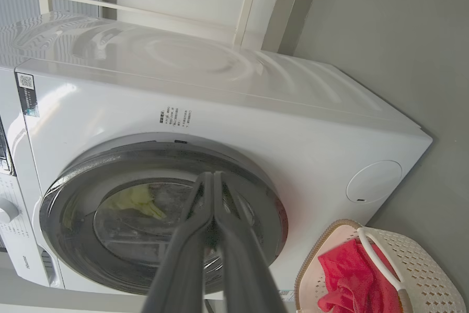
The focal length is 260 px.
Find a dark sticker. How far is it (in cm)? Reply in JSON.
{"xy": [25, 79], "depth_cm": 33.0}
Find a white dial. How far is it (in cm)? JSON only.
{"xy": [2, 210], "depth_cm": 45.7}
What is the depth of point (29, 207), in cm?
46.7
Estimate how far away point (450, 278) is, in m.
0.360
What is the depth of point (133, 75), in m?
0.366
